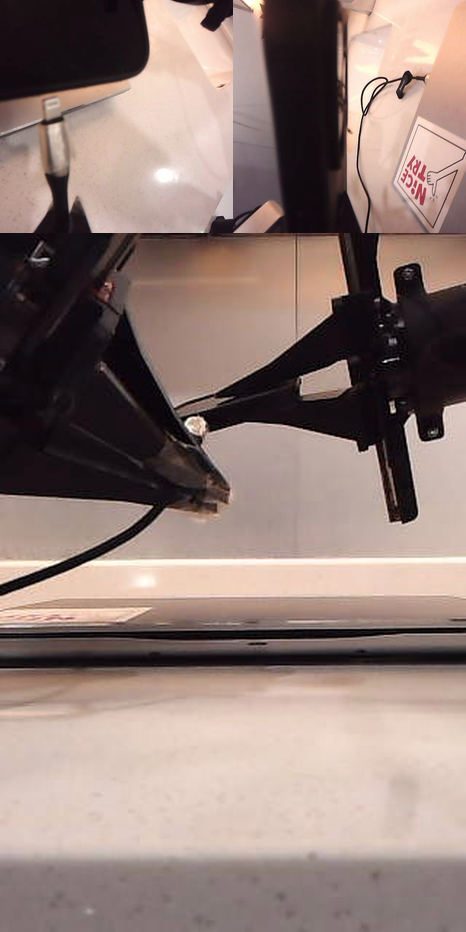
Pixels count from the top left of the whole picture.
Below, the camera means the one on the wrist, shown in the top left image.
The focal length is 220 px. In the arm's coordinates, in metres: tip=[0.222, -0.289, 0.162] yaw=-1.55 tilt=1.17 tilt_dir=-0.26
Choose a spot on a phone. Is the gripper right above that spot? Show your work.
Phone: pixel (36, 43)
Going straight down, the gripper lands at: (9, 225)
Error right in the picture ≈ -0.037 m (measured parallel to the ground, though from here the point appears right of the landing spot)
Error up in the picture ≈ 0.034 m
Picture right, in the arm's axes = (cos(yaw), sin(yaw)) = (cos(-1.55), sin(-1.55)) = (0.021, -1.000)
Picture up, in the arm's axes = (-sin(yaw), cos(yaw)) = (1.000, 0.021)
Move = error right × picture right + error up × picture up = -0.037 × (0.021, -1.000) + 0.034 × (1.000, 0.021) = (0.033, 0.038) m
New position = tip + move = (0.222, -0.289) + (0.033, 0.038) = (0.255, -0.251) m
Length of the move = √(0.033² + 0.038²) = 0.050 m
Lined up (within 0.02 m)? 0.050 ≥ 0.02, so no
